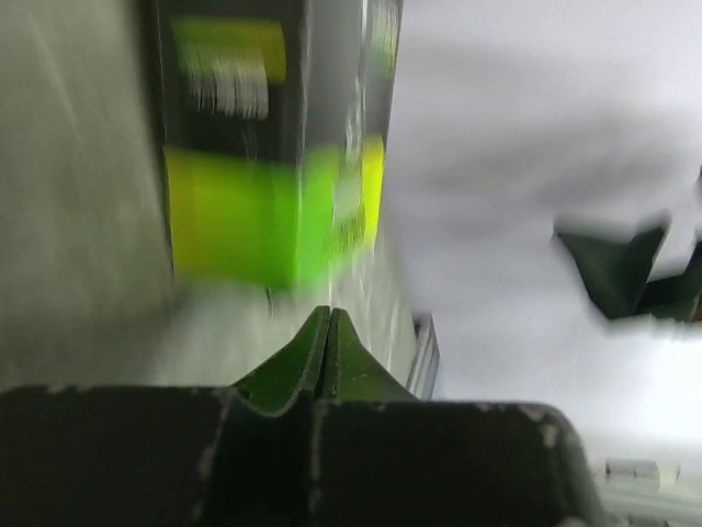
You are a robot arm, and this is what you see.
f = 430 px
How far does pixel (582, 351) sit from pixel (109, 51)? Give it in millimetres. 549
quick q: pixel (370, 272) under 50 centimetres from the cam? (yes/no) yes
